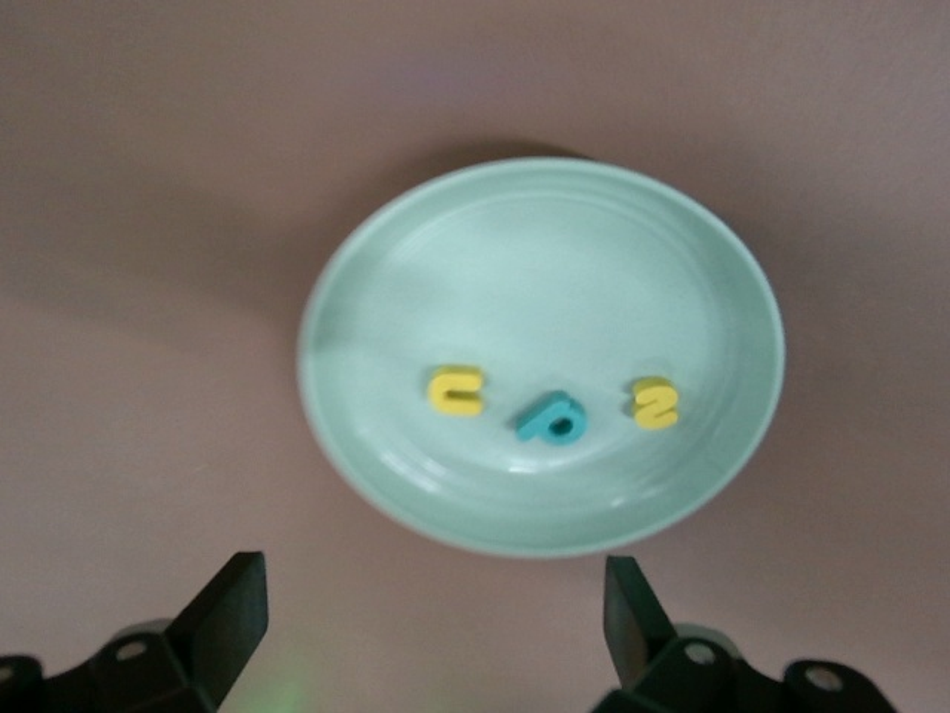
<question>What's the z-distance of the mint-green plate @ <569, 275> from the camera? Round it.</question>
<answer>0.23m.</answer>
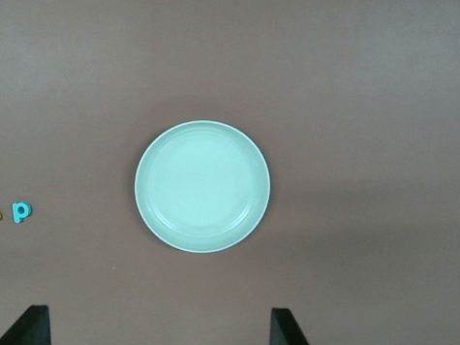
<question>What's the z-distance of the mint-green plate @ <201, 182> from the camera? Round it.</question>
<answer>0.57m.</answer>
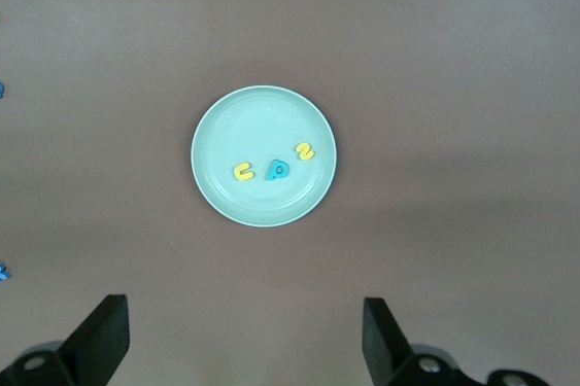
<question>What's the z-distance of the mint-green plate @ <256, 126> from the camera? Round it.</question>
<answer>0.56m.</answer>
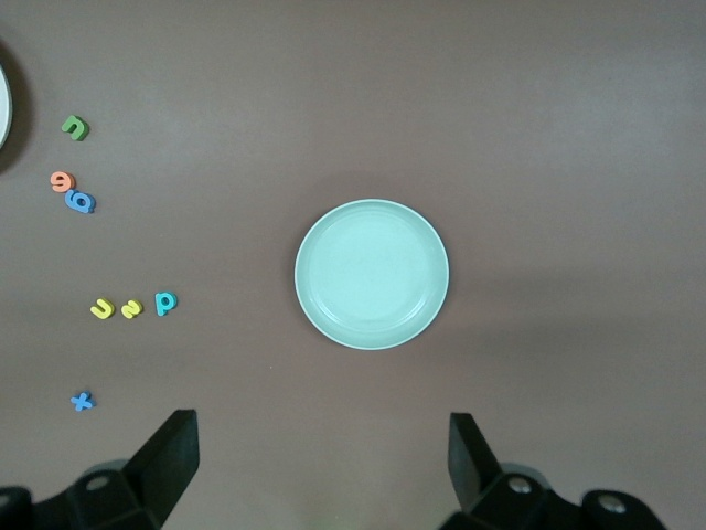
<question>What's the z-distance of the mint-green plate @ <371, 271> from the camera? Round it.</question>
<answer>0.57m.</answer>
